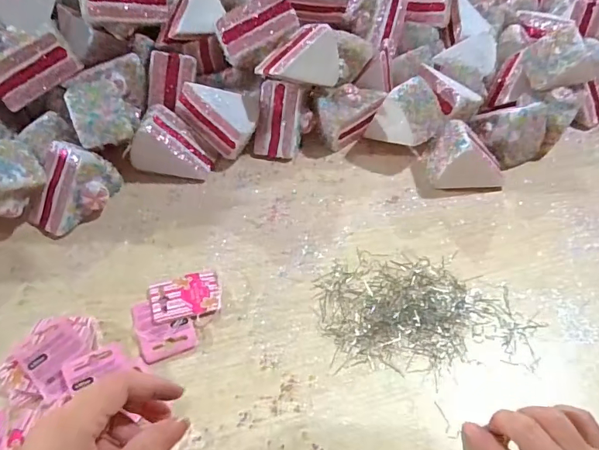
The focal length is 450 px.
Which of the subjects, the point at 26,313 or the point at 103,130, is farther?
the point at 103,130

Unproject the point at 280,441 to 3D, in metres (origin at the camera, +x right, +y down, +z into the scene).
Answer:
(-0.015, 0.165, 0.344)

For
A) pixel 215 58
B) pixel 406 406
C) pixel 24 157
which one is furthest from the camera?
pixel 215 58

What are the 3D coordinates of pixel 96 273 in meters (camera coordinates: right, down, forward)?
(-0.192, 0.046, 0.424)

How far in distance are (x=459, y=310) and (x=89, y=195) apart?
0.374 metres

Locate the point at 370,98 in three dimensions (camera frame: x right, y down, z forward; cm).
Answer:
(8.4, -14.9, 53.0)

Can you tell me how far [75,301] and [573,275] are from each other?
0.478 metres

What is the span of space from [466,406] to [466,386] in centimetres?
1.7

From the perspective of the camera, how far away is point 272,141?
523 mm

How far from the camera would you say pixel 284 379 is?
1.221 ft

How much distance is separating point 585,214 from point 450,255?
0.172 metres

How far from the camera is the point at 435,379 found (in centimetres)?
37.6

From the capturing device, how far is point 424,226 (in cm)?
47.4

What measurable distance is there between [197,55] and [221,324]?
318 mm

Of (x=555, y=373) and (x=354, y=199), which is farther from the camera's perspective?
(x=354, y=199)

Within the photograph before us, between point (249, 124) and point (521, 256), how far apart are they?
0.318 metres

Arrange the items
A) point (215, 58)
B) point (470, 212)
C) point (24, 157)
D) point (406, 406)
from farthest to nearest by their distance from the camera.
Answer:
point (215, 58)
point (470, 212)
point (24, 157)
point (406, 406)

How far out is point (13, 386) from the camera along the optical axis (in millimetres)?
353

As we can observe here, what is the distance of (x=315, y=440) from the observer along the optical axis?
1.130 ft

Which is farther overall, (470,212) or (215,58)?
(215,58)

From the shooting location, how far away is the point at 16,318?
1.291 feet

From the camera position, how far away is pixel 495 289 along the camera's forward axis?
43.2cm

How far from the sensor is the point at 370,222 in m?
0.479
